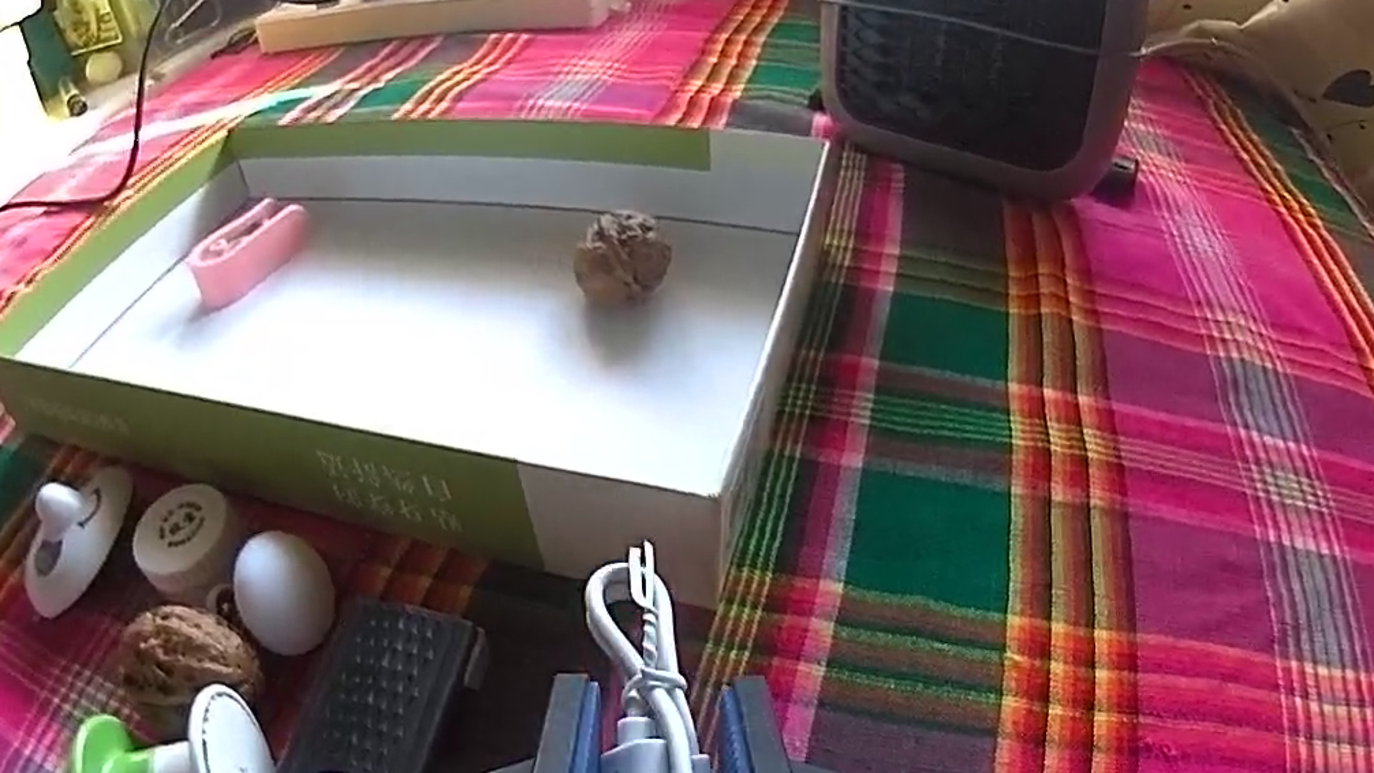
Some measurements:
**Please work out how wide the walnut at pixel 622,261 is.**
Something like 27 mm.

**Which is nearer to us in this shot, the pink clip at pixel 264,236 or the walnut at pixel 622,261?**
Pretty sure it's the walnut.

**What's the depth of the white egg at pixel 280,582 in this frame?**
The white egg at pixel 280,582 sits about 156 mm away.

